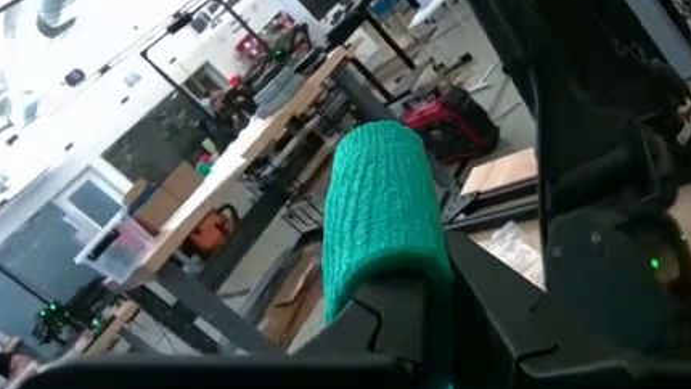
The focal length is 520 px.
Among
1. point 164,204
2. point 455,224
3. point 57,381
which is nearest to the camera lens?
point 57,381

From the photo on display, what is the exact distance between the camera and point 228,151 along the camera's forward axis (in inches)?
88.84

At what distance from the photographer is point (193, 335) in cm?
229.9

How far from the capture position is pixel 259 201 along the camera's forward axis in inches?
105.05

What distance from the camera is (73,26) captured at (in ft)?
15.734

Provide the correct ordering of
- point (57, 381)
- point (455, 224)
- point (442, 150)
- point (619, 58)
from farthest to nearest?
1. point (442, 150)
2. point (455, 224)
3. point (619, 58)
4. point (57, 381)

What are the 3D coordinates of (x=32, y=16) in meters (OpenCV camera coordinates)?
(-2.658, -1.523, 4.553)

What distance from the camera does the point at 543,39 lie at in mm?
339

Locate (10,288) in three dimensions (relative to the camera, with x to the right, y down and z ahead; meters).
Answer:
(-2.333, 0.650, 3.856)

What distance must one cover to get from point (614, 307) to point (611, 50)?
284 millimetres

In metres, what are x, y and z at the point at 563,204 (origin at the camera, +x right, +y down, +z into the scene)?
(0.149, 0.007, 0.345)

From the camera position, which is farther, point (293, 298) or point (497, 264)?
point (293, 298)

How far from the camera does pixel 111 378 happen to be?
3.7cm

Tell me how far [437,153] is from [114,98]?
10.979ft

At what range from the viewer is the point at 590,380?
0.141 ft

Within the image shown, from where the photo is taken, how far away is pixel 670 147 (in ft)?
1.753

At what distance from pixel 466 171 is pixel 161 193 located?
1.610 m

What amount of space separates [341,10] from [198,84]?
56.53 inches

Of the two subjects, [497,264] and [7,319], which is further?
[7,319]

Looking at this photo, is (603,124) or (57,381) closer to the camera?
(57,381)

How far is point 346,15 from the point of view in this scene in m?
4.350

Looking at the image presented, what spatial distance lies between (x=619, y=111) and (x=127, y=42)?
530.9 centimetres

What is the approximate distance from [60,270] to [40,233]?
1.166 ft
